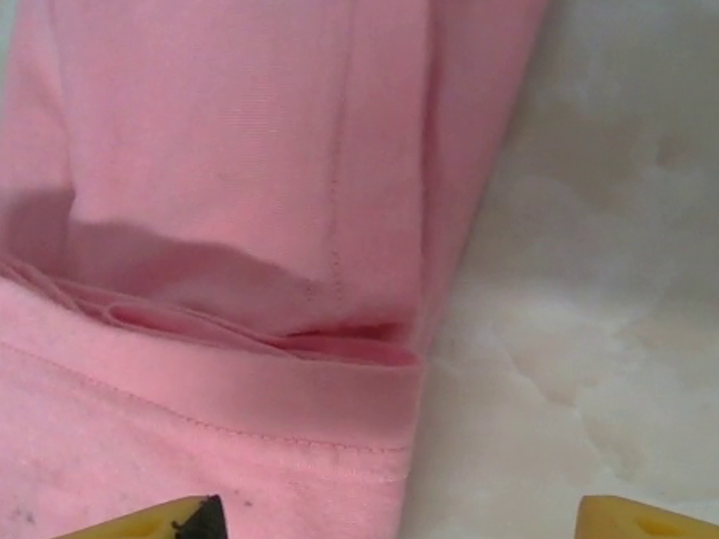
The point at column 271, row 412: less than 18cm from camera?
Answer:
yes
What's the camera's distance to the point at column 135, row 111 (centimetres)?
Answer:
16.9cm
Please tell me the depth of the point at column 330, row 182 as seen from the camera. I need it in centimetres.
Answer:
14.7cm
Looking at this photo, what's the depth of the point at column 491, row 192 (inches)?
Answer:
6.3in
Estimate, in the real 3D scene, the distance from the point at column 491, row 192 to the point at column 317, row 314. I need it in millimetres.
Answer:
55mm
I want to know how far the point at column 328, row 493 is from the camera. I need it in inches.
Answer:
4.9in
